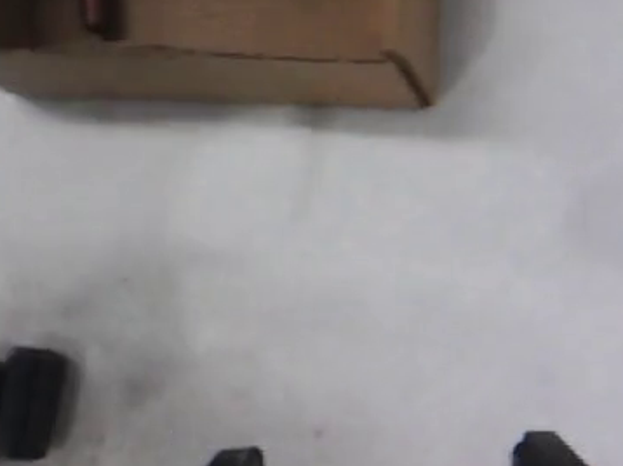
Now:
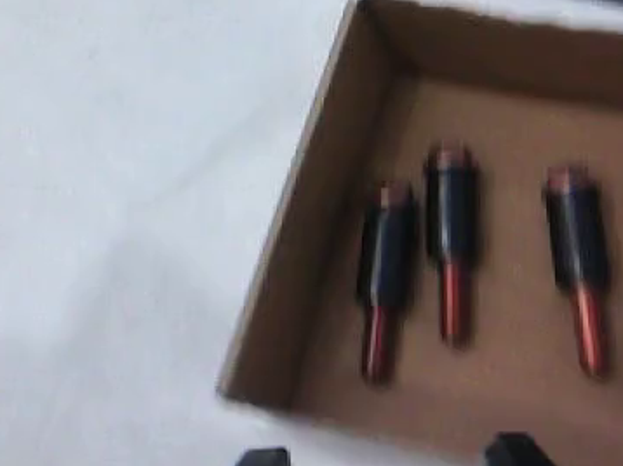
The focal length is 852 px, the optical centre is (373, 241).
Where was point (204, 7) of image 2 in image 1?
out of view
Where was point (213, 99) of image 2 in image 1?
out of view
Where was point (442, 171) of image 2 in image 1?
out of view
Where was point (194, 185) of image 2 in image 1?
out of view
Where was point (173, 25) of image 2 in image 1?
out of view
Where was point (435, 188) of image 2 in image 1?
out of view
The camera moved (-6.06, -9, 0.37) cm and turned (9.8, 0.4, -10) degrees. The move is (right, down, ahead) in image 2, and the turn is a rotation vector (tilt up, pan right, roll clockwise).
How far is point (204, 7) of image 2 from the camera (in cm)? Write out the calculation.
Match in image 1: out of view, so can't triangulate
Depth ≈ 34.1 cm
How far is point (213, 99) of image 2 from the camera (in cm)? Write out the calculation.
Match in image 1: out of view, so can't triangulate
Depth ≈ 33.2 cm
